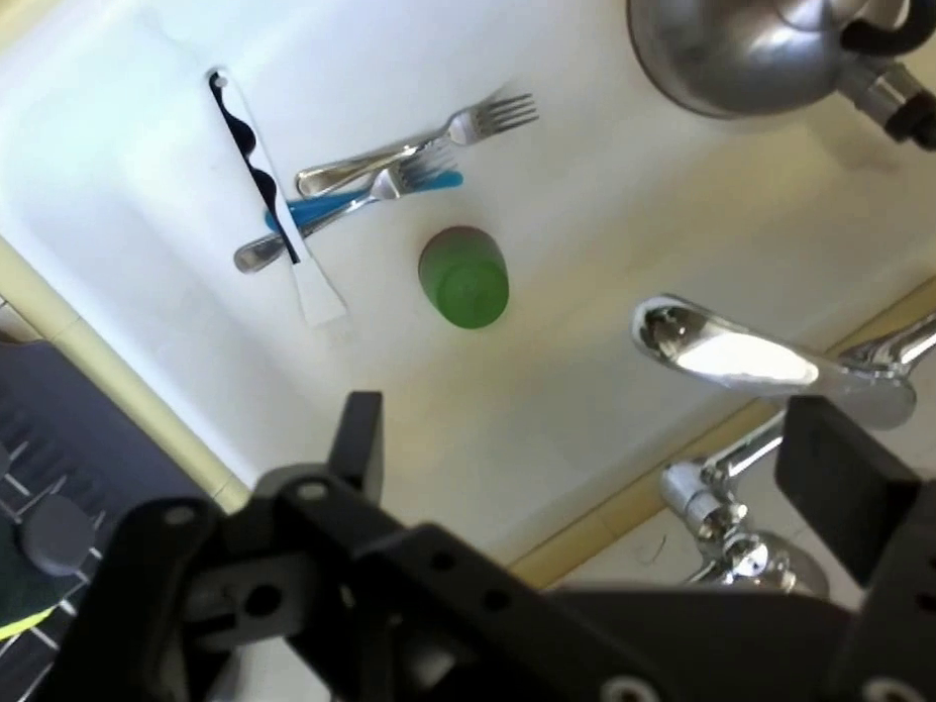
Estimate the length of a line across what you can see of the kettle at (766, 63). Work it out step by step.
Real size: about 18.6 cm
Opposite edges: (640, 63), (900, 63)
Size in pixels = 900 - 640 = 260 px
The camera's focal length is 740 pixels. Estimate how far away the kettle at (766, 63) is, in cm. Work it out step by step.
Distance = focal length * real size / size in pixels = 740 * 18.6 / 260 = 52.9 cm
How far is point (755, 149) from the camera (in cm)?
64.8
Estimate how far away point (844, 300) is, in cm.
55.8
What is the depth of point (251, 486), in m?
0.555
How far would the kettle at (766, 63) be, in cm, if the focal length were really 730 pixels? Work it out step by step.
Distance = focal length * real size / size in pixels = 730 * 18.6 / 260 = 52.2 cm
